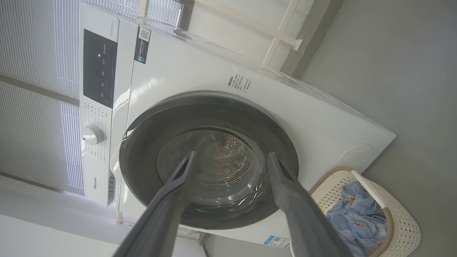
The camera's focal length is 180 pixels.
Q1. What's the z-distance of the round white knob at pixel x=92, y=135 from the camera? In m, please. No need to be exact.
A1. ~0.45 meters

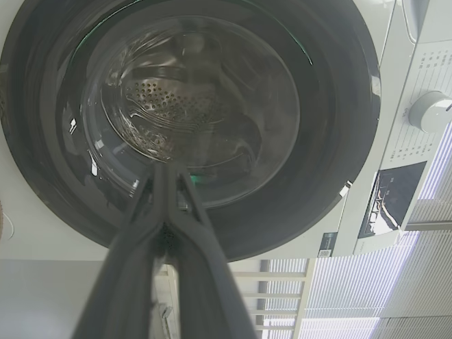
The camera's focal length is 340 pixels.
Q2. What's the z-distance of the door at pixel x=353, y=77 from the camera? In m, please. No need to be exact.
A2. ~0.39 meters

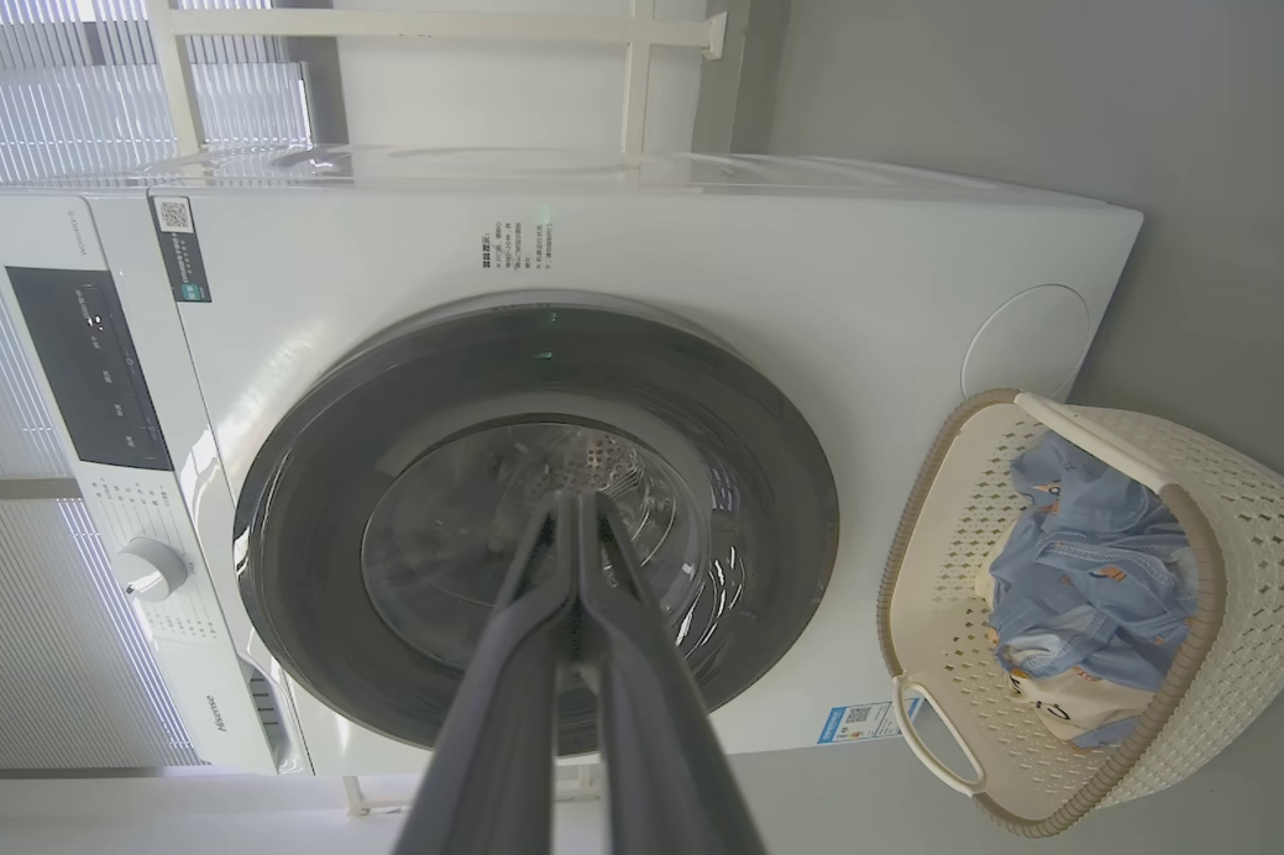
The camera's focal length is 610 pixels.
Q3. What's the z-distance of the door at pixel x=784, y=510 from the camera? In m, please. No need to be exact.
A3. ~0.47 meters

